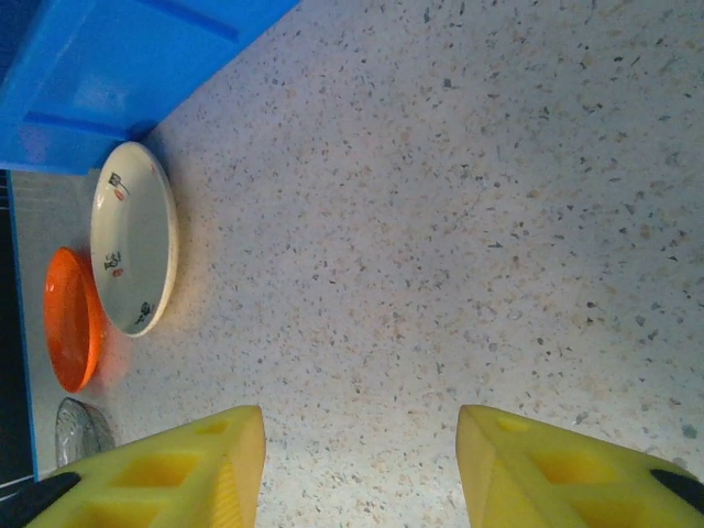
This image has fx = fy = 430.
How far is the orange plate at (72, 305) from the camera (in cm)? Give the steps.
Real span ≈ 14.4 cm
Edge pixels: (73, 251), (73, 392)
Apparent span = 392 − 251 = 141 px
Distance = focal length × real span / apparent span = 430 × 14.4 / 141 = 43.9 cm
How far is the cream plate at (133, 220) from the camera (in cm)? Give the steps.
Real span ≈ 14.8 cm
Edge pixels: (134, 143), (134, 336)
Apparent span = 336 − 143 = 193 px
Distance = focal length × real span / apparent span = 430 × 14.8 / 193 = 33.0 cm
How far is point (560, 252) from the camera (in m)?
0.146
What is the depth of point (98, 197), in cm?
37.3
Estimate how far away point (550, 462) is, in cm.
7.0
